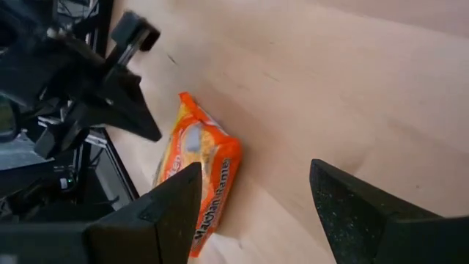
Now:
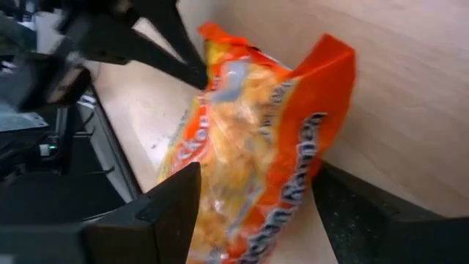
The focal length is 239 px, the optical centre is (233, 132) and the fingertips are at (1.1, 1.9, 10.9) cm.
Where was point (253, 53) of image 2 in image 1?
[204, 118]
